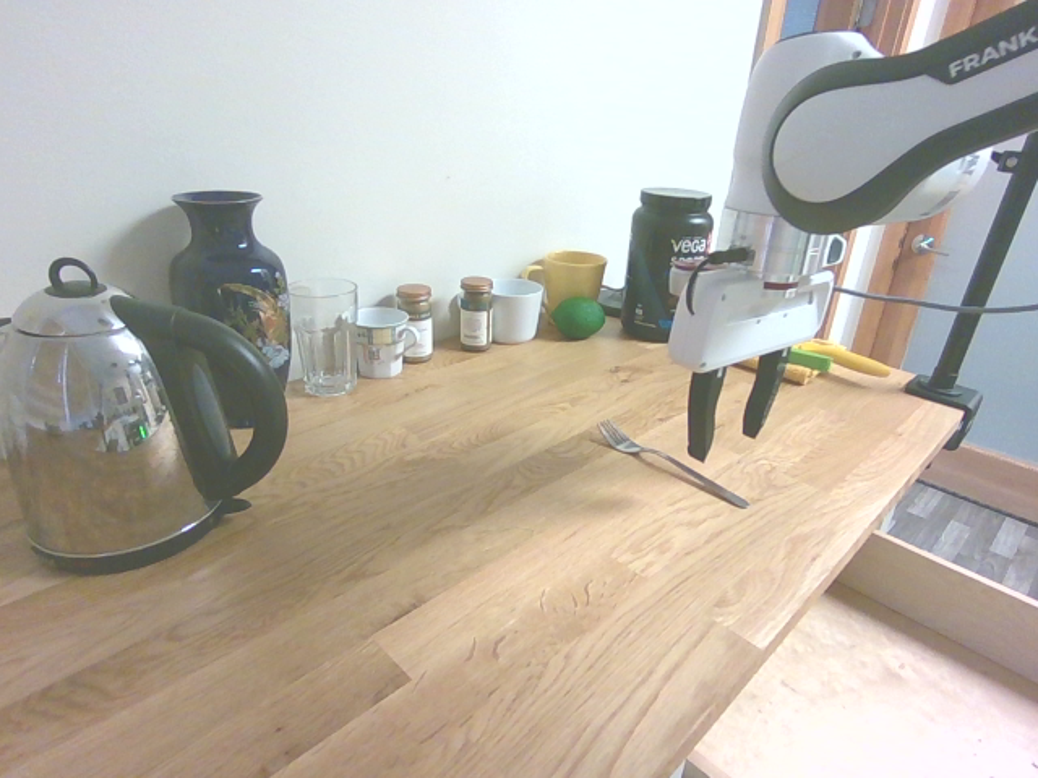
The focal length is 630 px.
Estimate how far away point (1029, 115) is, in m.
0.321
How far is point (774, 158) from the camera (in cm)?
40.5
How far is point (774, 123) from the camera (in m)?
0.408
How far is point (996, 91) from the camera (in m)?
0.326
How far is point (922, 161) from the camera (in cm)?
35.5
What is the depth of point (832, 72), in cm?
38.1
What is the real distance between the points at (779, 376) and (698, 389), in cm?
11.0
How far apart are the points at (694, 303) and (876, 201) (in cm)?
15.6
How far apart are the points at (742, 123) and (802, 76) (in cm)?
5.7
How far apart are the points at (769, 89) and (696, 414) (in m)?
0.272
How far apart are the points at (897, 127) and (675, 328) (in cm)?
21.3
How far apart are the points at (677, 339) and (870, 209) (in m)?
0.178
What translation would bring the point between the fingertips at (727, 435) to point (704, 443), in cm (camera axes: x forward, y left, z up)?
-3.6, 3.3, -0.5
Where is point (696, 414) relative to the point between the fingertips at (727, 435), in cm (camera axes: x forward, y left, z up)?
-4.1, 4.2, 2.2
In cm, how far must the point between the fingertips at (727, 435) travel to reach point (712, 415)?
6.4
